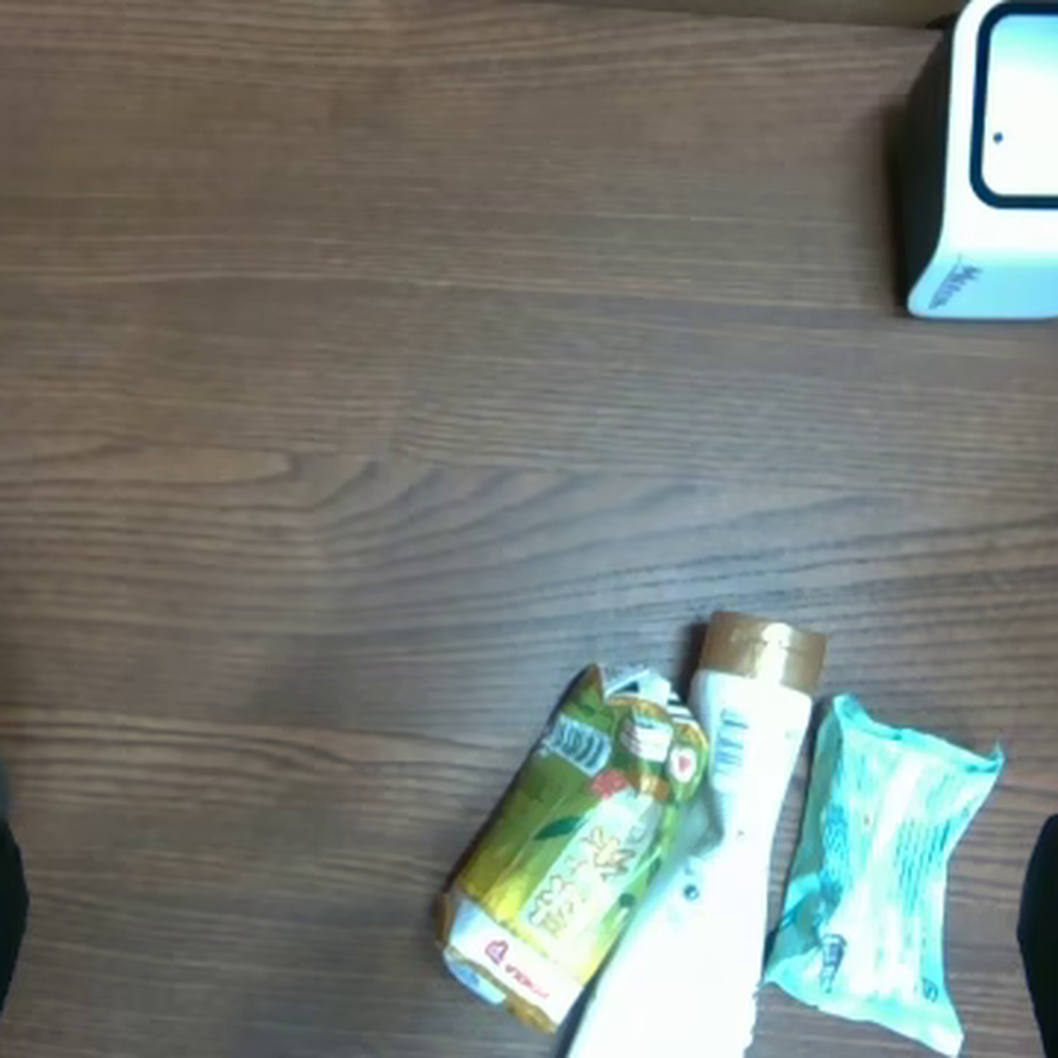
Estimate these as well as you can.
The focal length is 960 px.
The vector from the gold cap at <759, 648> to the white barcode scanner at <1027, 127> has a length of 0.250 m.
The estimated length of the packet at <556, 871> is 0.137 m.
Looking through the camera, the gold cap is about 0.375 m away.
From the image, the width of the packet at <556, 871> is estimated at 0.065 m.
